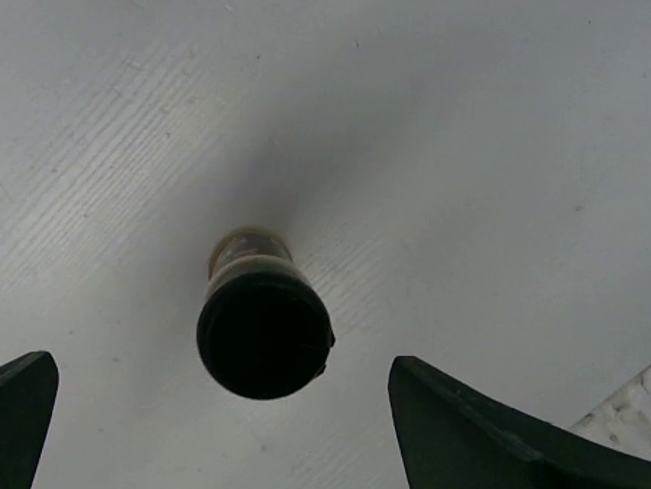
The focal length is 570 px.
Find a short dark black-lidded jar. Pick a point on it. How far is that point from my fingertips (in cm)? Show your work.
Where the fingertips would meet: pixel (222, 366), depth ≈ 14.9 cm
Short dark black-lidded jar: pixel (266, 339), depth ≈ 16.8 cm
Ahead = object depth - fingertip depth = 16.8 - 14.9 = 1.9 cm
Right of the fingertips ≈ 1.3 cm
Down from the fingertips ≈ -0.6 cm
Total distance = √(ahead² + right² + down²) = √(1.9² + 1.3² + (-0.6)²) = 2.4 cm
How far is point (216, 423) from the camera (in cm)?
28.8
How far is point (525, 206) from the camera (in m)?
0.263
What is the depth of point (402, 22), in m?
0.240
